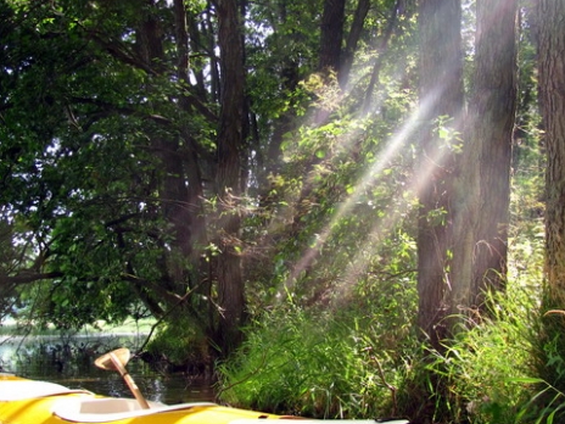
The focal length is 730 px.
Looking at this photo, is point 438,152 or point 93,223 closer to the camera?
point 438,152

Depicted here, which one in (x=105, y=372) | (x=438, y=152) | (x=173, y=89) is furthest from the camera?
(x=105, y=372)

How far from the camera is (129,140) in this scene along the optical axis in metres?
11.0

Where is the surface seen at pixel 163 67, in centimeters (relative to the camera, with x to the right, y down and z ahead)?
(-209, -254, 1287)

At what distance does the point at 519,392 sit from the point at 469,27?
11.1 m

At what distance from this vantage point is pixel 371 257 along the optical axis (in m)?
6.88

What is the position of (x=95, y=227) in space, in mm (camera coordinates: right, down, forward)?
(-2633, 215, 10294)

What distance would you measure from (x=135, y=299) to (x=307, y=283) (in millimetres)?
7571

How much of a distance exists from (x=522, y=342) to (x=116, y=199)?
7699mm

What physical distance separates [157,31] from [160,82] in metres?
2.56

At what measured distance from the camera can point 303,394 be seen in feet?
20.7

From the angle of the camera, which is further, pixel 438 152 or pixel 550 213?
pixel 438 152

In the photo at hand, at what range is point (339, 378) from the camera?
594cm

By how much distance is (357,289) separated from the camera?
704 cm

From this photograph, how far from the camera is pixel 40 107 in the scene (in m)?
10.4

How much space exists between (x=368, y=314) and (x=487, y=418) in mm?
2334

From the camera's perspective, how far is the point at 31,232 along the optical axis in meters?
12.0

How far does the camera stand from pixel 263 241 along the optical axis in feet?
29.5

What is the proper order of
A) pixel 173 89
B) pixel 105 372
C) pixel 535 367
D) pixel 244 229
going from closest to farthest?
1. pixel 535 367
2. pixel 244 229
3. pixel 173 89
4. pixel 105 372

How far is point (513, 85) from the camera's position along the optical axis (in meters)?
5.61

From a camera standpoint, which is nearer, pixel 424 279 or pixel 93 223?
pixel 424 279

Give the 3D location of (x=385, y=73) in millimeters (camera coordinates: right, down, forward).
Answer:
(1590, -2134, 11239)

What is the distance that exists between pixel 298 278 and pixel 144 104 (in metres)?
5.27
